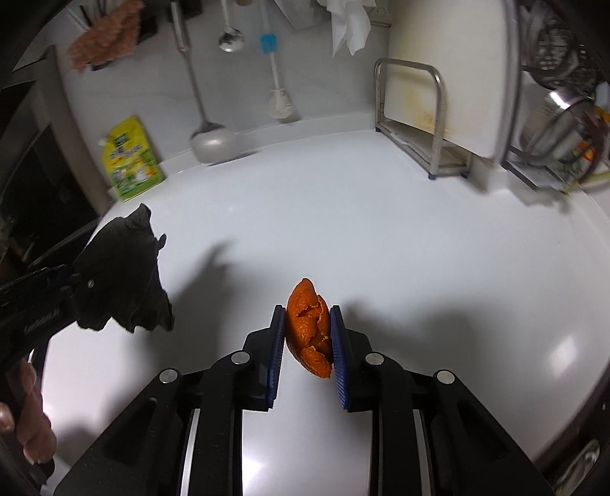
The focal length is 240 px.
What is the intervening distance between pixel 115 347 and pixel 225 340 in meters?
0.150

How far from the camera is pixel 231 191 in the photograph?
1.110 feet

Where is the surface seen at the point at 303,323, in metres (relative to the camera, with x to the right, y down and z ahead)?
(-0.001, 0.030, 0.108)

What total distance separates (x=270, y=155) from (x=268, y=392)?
16.32 inches

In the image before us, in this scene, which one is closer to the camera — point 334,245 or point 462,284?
point 462,284

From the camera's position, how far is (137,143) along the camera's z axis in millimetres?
359

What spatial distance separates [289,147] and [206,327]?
1.179ft

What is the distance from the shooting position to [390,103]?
13.65 inches

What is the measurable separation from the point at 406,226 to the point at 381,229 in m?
0.031

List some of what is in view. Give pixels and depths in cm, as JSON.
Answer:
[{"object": "white countertop", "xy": [381, 237], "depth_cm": 23.7}, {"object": "dark cloth", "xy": [122, 267], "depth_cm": 13.1}]

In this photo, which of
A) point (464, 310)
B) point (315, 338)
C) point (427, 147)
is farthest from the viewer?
point (427, 147)

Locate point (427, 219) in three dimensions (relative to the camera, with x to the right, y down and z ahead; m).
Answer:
(0.142, -0.048, 0.246)

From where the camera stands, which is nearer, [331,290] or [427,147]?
[331,290]

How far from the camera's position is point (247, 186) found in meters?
0.341

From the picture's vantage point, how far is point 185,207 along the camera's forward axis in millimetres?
334

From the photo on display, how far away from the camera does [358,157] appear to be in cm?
35.9

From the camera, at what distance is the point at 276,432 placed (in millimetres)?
133

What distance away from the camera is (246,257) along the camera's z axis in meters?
0.243
